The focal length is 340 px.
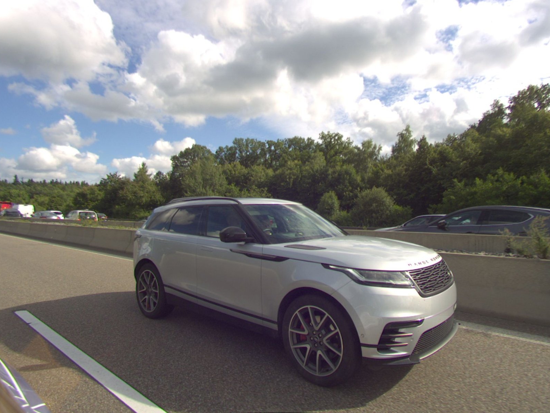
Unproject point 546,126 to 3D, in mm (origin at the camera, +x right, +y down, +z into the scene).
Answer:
(27286, -7784, 33796)

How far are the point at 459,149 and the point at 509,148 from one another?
33.2ft

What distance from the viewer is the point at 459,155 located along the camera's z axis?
40.8 m

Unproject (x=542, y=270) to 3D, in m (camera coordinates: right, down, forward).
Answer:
(3.58, 0.83, 4.50)

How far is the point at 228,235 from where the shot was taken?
15.2 feet

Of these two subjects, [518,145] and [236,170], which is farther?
[236,170]

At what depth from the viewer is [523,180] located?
2911 centimetres

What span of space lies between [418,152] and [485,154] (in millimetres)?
13775

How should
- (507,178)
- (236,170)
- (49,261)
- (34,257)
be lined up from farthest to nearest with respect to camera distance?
(236,170), (507,178), (34,257), (49,261)

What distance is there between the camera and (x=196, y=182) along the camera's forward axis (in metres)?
61.1

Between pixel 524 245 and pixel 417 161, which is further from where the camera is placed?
pixel 417 161

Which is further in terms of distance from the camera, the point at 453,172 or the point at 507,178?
the point at 453,172

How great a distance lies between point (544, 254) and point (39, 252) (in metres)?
15.7

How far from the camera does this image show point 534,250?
4.79 meters

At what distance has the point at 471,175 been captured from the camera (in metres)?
39.4

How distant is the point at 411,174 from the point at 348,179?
996cm

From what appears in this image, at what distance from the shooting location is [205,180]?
64081mm

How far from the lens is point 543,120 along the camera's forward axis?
34.9m

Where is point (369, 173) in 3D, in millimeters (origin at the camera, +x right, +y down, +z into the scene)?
(17787, -5945, 63863)

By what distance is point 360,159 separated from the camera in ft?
185

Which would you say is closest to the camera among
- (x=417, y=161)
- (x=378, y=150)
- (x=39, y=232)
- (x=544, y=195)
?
(x=39, y=232)

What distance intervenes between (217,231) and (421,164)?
44318mm

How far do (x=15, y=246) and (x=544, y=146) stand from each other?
41.7 m
